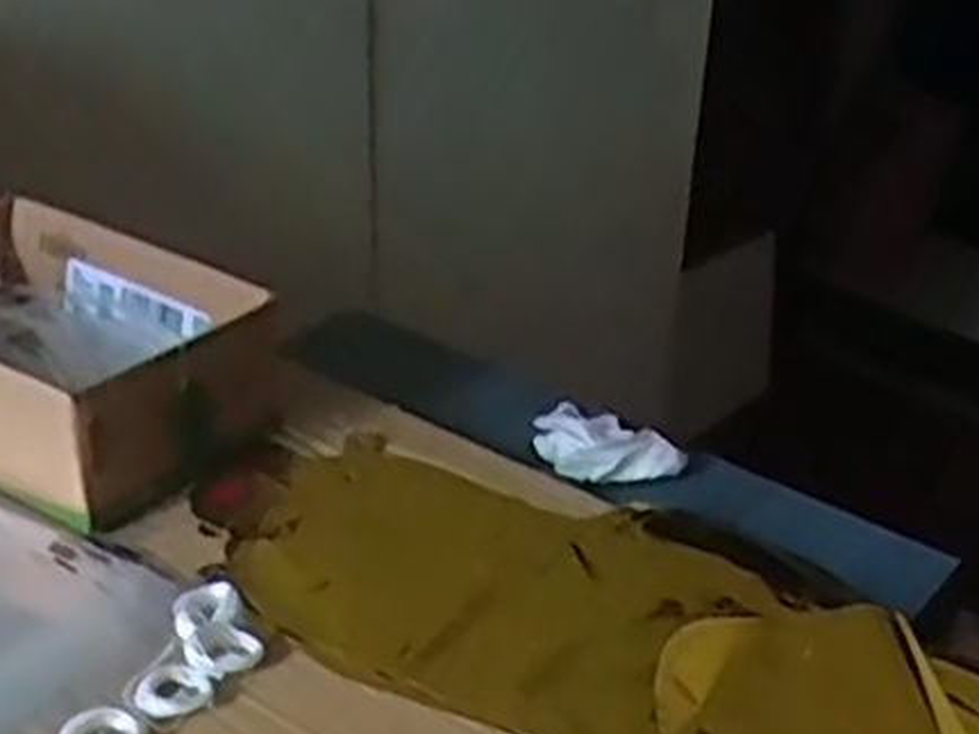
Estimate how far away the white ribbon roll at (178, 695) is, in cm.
50.8
